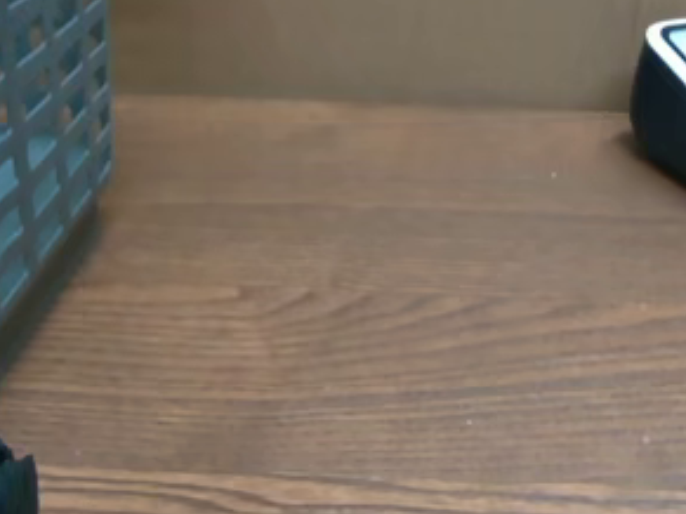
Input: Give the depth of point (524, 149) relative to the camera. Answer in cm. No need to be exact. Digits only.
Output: 55
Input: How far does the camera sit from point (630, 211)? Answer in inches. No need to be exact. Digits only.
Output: 19
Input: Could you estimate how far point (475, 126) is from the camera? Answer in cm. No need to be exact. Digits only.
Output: 58
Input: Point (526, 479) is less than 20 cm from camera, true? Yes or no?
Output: No.
